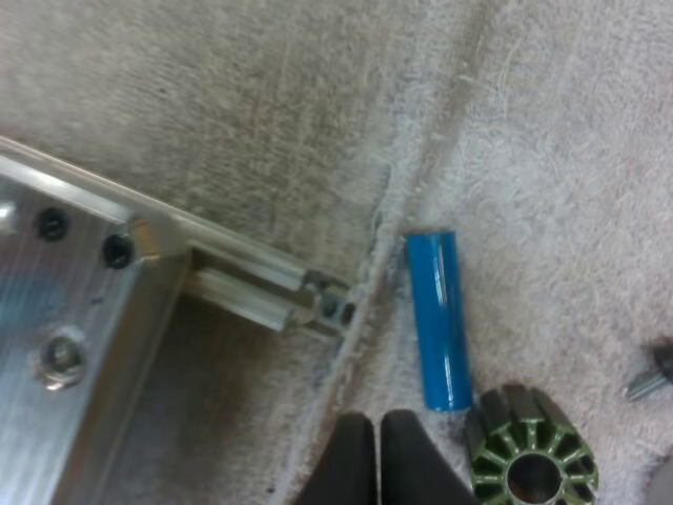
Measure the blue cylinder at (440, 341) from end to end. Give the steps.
Actual size ≈ 6.5 cm
Opposite edges: (429, 233), (448, 412)
Size in pixels = √((448 − 429)² + (412 − 233)²) = 180 px
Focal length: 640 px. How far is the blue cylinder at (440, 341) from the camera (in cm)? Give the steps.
Distance = focal length × actual size ÷ size in pixels = 640 × 6.5 ÷ 180 = 23.1 cm
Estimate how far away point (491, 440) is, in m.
0.208
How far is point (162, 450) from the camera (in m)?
0.258
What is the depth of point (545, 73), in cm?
23.5
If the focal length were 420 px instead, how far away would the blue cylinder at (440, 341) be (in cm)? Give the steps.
Distance = focal length × actual size ÷ size in pixels = 420 × 6.5 ÷ 180 = 15.2 cm
